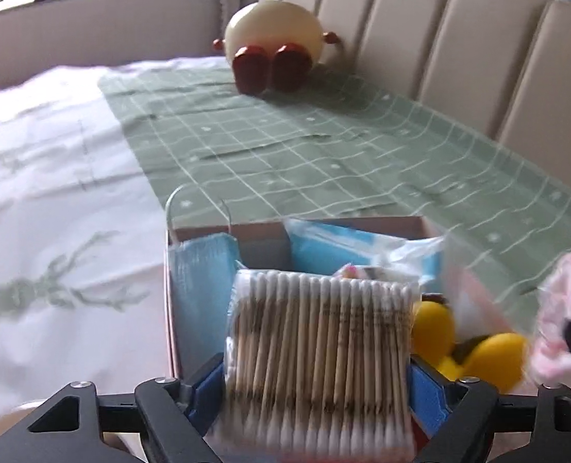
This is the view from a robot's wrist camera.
Is the camera closer to the blue face mask at [199, 289] than to the blue-and-white packet at [367, 248]? Write 1 for yes and 0 for no.
1
Which one's further back, the yellow soft toy at [470, 345] or the padded beige headboard at [547, 63]?
padded beige headboard
Compute the depth of the spot at pixel [174, 396] in camera coordinates. Answer in inches. Just the number.
3.6
Depth reading at the open cardboard box at [212, 232], in inches? Just the number.
9.5
How far are the yellow soft toy at [470, 345] and the blue-and-white packet at [367, 248] from each other, in inches? Just the number.
3.6
Say whether the spot at pixel [110, 210] is located less than 30in from the camera that shot this. Write 1 for yes and 0 for no.
1
What is the distance between the camera and the spot at pixel [73, 253], in inches? Just the number.
12.3
Of the white bedcover at [32, 217] and the green checked cloth at [315, 145], is the latter farther from the camera? Write 1 for yes and 0 for no.
1
